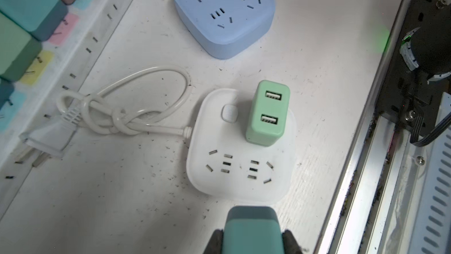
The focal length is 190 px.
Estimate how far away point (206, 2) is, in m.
0.213
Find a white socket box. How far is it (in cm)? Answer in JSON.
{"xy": [238, 187], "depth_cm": 17.3}
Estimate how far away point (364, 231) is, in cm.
21.4
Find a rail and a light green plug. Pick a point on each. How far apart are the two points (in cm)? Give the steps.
Rail: pixel (362, 199), depth ≈ 21.5 cm
Light green plug: pixel (267, 113), depth ≈ 14.3 cm
Gap across the image ≈ 14.0 cm
Depth gap = 21.5 - 14.3 = 7.2 cm
Total distance = √(gap across the image² + depth gap²) = √(14.0² + 7.2²) = 15.7 cm
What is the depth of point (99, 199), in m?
0.185
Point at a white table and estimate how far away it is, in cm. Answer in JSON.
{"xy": [111, 229], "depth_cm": 18.0}
